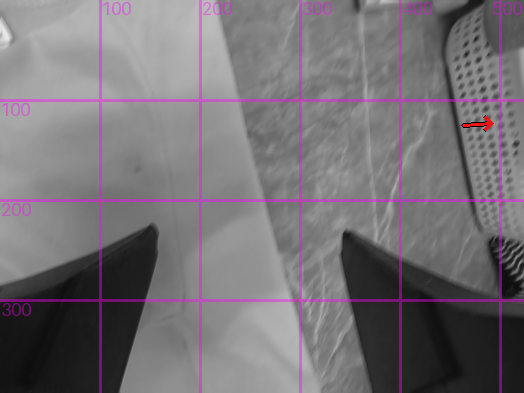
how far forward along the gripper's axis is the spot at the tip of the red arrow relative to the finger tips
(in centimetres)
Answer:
around 22.9cm
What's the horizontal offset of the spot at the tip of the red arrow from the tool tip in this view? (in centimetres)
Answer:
27.5cm to the right
